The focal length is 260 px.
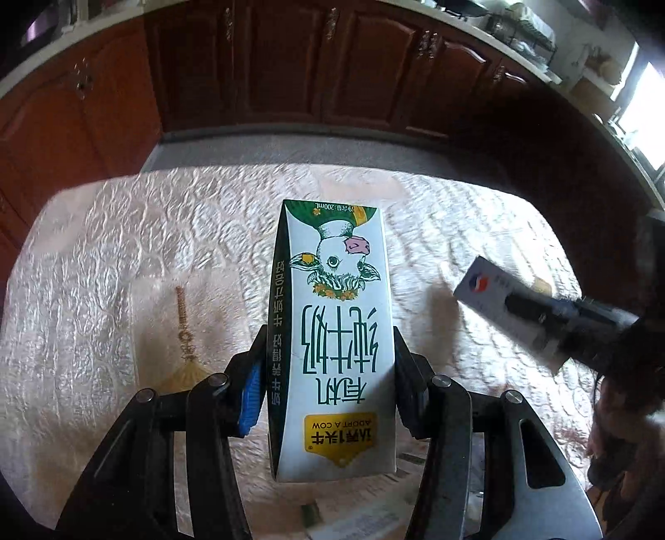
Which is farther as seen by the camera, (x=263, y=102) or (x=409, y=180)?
(x=263, y=102)

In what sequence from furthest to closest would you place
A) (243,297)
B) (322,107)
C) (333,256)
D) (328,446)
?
(322,107)
(243,297)
(333,256)
(328,446)

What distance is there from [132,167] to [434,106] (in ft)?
4.646

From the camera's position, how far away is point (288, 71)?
2.708 ft

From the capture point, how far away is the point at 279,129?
109.4 centimetres

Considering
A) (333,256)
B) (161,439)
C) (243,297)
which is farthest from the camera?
(243,297)

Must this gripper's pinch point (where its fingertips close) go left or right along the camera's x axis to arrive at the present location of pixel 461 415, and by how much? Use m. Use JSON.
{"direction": "right", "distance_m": 0.039}

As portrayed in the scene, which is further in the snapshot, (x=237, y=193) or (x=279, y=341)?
(x=237, y=193)

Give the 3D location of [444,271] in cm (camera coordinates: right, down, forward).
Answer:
(11.2, -0.2, 23.0)

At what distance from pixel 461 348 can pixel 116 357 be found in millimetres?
288

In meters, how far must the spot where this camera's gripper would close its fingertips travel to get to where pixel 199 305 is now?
0.112

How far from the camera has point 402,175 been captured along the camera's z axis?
28.9 centimetres

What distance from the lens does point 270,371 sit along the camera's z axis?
0.288 feet

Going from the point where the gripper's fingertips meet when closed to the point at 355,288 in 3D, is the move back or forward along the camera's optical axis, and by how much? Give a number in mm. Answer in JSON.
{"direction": "back", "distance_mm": 32}

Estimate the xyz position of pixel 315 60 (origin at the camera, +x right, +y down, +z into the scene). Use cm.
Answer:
(-5.2, -87.8, 79.4)

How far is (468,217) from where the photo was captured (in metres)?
0.274

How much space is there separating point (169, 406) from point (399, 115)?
1363 millimetres

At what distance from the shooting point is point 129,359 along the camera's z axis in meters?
0.148

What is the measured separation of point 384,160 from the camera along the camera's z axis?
115.0cm

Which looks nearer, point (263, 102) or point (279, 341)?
point (279, 341)

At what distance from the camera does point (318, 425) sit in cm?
7.9

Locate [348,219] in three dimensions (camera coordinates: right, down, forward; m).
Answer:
(0.009, -0.023, 0.109)

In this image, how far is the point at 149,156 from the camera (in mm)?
882

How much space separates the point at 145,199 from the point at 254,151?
3.122 feet

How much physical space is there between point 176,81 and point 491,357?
52.76 inches

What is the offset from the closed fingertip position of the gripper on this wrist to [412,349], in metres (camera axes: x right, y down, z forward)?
(0.067, 0.025, 0.059)

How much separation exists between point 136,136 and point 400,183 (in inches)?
42.90
